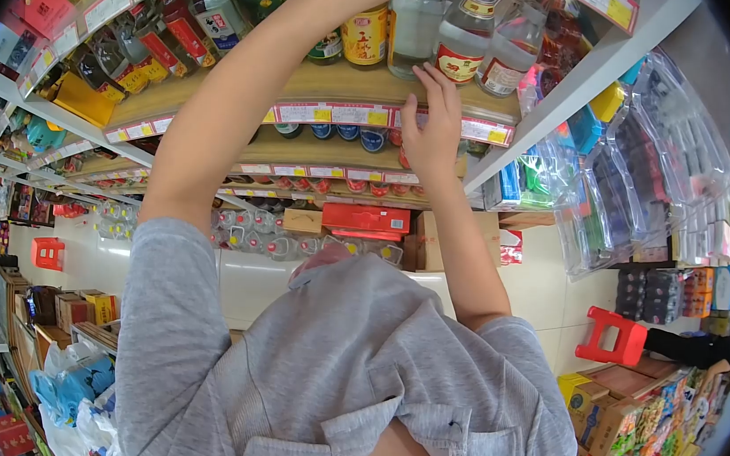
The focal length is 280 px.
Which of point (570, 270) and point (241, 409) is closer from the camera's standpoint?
point (241, 409)

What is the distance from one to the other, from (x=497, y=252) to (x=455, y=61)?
2.580ft

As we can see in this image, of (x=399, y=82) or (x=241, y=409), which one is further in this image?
(x=399, y=82)

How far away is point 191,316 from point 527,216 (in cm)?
107.9

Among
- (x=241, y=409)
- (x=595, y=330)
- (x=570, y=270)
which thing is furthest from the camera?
(x=595, y=330)

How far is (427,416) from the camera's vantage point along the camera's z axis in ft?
0.54

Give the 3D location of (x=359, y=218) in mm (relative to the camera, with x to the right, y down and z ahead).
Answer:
(-20, -38, 1095)

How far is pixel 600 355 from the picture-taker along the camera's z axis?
148.2 centimetres

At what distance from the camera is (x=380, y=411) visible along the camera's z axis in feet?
0.54

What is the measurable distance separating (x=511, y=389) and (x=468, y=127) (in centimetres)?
36.1

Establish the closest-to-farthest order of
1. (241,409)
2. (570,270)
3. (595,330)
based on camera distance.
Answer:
(241,409), (570,270), (595,330)

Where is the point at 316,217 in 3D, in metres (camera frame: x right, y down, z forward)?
(-0.230, -0.051, 1.280)

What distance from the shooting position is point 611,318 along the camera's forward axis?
4.985 ft

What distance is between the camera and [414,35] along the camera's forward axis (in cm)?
42.8

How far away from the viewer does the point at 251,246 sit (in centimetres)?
145.9

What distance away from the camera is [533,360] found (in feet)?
0.85

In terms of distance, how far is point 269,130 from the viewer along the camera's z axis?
0.71 m

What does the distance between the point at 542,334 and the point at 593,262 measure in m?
1.78

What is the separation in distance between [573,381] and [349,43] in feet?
8.10

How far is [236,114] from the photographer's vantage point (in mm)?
189

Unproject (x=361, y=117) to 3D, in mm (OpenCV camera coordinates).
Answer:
(-4, -169, 395)

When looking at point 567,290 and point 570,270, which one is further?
point 567,290

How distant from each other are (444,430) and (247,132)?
29.5 cm
